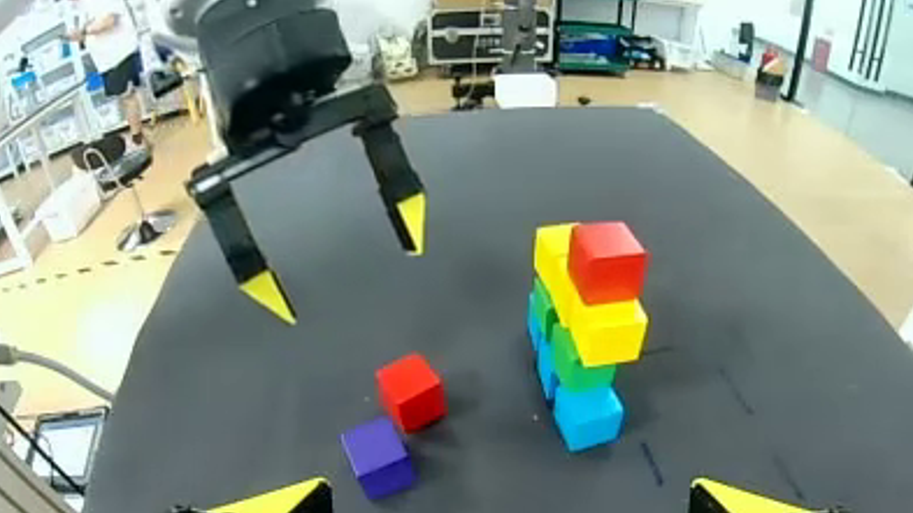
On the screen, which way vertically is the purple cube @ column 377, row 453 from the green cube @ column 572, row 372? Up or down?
down
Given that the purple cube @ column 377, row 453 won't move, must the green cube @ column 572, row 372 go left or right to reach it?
left
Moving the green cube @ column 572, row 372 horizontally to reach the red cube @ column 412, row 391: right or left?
left
